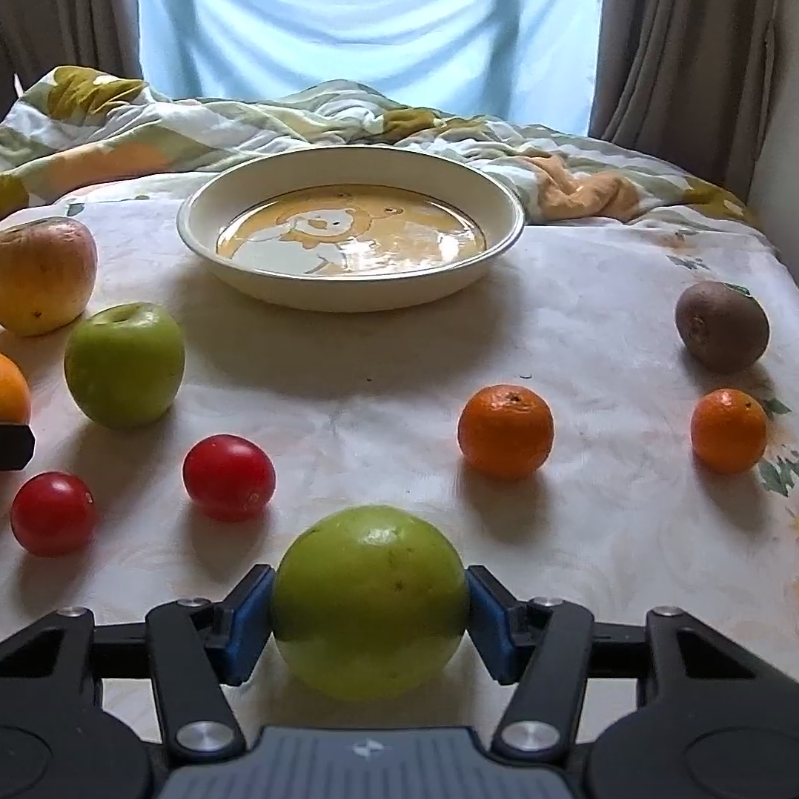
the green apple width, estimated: 44 mm
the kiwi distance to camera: 231 mm
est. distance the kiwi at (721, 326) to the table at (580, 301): 82 mm
